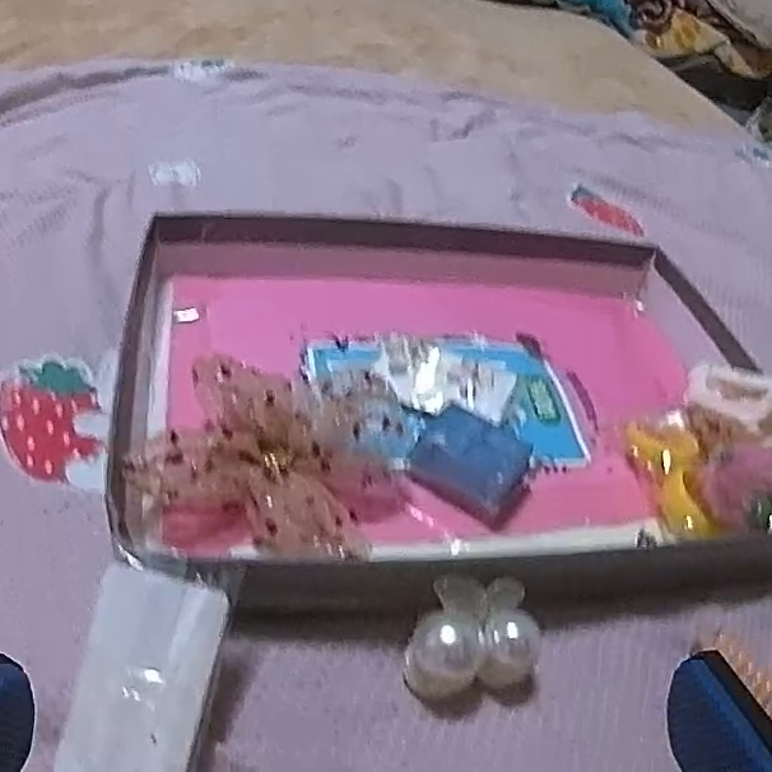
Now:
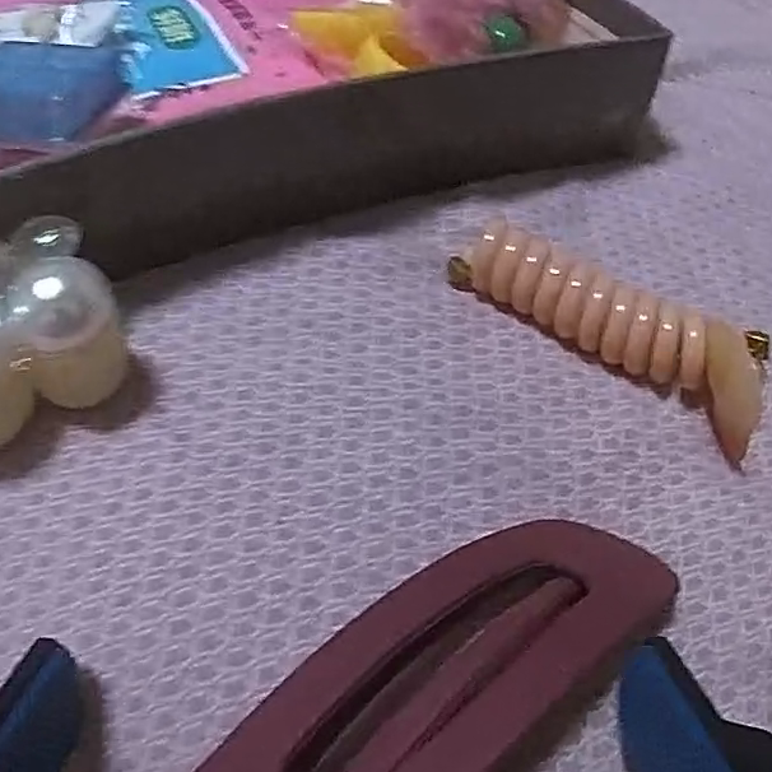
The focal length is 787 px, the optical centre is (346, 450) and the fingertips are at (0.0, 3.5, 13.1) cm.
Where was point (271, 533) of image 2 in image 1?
out of view
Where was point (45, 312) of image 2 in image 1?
[507, 643]
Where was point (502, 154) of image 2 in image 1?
[736, 578]
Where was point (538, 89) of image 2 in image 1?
[769, 550]
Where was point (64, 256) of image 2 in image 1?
[519, 613]
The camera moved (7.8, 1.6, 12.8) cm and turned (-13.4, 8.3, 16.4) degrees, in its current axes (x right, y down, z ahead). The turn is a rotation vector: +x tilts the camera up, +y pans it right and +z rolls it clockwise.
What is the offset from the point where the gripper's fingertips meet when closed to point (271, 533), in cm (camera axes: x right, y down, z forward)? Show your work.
In image 1: out of view, so can't triangulate
Estimated depth ≈ 13.8 cm
Right of the camera = (x - centre x) × depth / focal length = (271 - 346) × 13.8 / 787 = -1.3 cm
Down from the camera = (y - centre y) × depth / focal length = (533 - 450) × 13.8 / 787 = 1.5 cm
From the fingertips = (right, down, depth) - fingertips = (-1.3, 1.5, 13.8) - (0.0, 3.5, 13.1) = (-1.3, -2.0, 0.7) cm
Would closing now pinch that exact spot? maybe
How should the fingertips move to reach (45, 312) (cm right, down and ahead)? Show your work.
In image 1: (507, 643)
Lens distortion: too large to triangulate
Estimated depth ≈ 13.2 cm
Right of the camera ≈ -5.4 cm
Down from the camera ≈ -2.5 cm
From the fingertips = (right, down, depth) - fingertips = (-5.4, -2.5, 13.2) - (0.0, 3.5, 13.1) = (-5.4, -6.0, 0.1) cm
Would closing now pinch that exact spot? no
